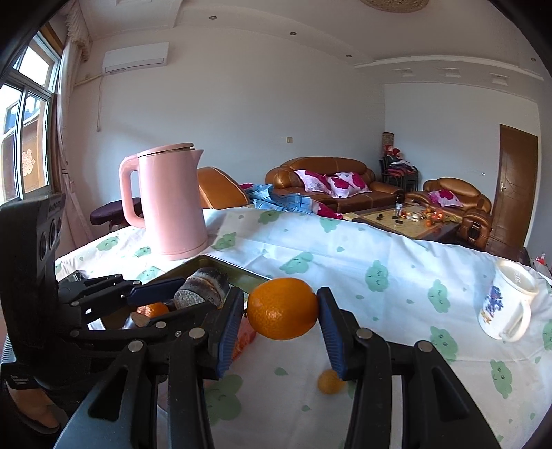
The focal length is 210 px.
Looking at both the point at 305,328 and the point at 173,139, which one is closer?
the point at 305,328

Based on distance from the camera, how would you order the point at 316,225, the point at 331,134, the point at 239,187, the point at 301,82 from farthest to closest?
1. the point at 331,134
2. the point at 301,82
3. the point at 239,187
4. the point at 316,225

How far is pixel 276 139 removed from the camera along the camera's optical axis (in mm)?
2699

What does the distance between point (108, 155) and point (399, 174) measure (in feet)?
14.505

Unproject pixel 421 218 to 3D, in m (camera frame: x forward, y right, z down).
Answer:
(1.634, 1.323, -0.177)

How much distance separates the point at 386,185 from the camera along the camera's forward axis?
10.361ft

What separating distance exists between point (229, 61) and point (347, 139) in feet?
7.664

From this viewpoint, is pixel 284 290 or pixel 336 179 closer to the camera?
pixel 284 290

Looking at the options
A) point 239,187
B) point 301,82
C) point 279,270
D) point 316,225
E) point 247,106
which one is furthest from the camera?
point 301,82

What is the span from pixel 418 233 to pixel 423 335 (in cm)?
142.8

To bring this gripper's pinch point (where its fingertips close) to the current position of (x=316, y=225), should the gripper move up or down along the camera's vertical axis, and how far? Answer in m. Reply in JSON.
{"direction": "up", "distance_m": 0.062}

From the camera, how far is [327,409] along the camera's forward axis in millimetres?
143

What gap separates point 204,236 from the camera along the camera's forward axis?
445 mm

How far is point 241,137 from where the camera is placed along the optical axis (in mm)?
2451

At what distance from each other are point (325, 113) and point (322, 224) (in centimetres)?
327.4

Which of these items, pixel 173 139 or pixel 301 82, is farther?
pixel 301 82

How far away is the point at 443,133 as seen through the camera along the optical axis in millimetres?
2669

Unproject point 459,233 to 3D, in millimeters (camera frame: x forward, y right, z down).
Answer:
(1877, 2185, -57)

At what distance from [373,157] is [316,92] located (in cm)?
182.8

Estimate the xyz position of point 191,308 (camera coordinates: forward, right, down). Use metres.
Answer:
(0.132, -0.060, 0.049)

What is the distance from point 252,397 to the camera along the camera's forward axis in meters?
0.158

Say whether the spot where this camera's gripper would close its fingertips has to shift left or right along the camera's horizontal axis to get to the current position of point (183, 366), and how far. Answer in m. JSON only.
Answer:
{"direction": "left", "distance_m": 0.033}

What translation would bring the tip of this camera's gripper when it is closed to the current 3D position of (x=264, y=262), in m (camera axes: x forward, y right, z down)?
(0.264, -0.027, 0.009)

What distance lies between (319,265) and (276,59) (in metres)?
3.170

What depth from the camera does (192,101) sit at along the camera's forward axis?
1961mm

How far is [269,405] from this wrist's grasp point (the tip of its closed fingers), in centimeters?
11.9

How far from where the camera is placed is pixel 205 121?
214.2 cm
